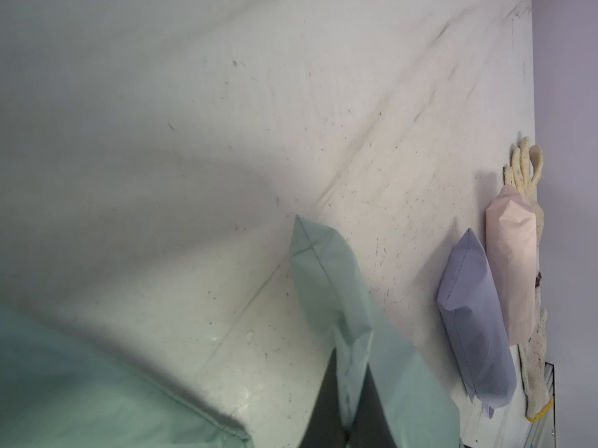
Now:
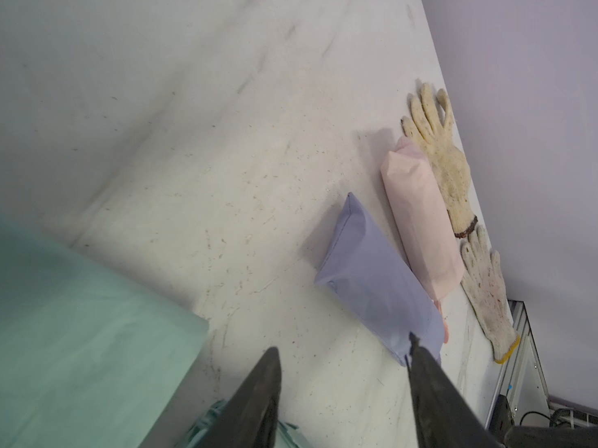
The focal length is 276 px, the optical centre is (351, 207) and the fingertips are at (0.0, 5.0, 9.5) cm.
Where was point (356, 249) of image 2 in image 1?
[479, 284]
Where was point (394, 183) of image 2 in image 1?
[503, 228]
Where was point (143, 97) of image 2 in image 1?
[364, 114]
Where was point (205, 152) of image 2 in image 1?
[388, 169]
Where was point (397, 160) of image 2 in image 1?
[513, 208]
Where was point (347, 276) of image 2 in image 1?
[471, 307]
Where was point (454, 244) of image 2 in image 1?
[534, 296]
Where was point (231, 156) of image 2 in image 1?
[401, 176]
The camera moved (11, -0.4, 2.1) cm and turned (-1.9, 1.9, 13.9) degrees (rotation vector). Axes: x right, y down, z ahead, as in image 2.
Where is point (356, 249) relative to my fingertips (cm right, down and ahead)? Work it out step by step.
In image 1: (479, 284)
Lens distortion: small
With the camera's turn undone = (479, 284) rotated by (1.9, -1.9, -13.9) degrees = (481, 242)
Shift in x = 481 − 356 = 125 px
Pixels from centre = 481 − 351 = 130 px
Depth = (focal length × move right − pixels from centre × move ahead) / shift = (276 × 11 − 130 × 2.1) / 125 = (3036 − 273) / 125 = 2763 / 125 = 22.1 cm
Right of the camera ≈ 0.4 cm
Down from the camera ≈ 3.2 cm
Offset = (right, down, depth) − fingertips = (0.4, 3.2, 22.1) − (0.0, 5.0, 9.5) = (0.4, -1.8, 12.6) cm
Would the fingertips close on that exact spot? no
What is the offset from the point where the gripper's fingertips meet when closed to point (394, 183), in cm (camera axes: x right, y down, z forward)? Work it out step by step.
In image 1: (503, 228)
Lens distortion: small
With the camera's turn undone = (503, 228) rotated by (1.9, -1.9, -13.9) degrees = (491, 183)
Shift in x = 491 − 394 = 97 px
Pixels from centre = 491 − 351 = 140 px
Depth = (focal length × move right − pixels from centre × move ahead) / shift = (276 × 11 − 140 × 2.1) / 97 = (3036 − 294) / 97 = 2742 / 97 = 28.3 cm
Right of the camera ≈ 4.4 cm
Down from the camera ≈ -2.3 cm
Offset = (right, down, depth) − fingertips = (4.4, -2.3, 28.3) − (0.0, 5.0, 9.5) = (4.4, -7.3, 18.8) cm
Would the fingertips close on that exact spot? no
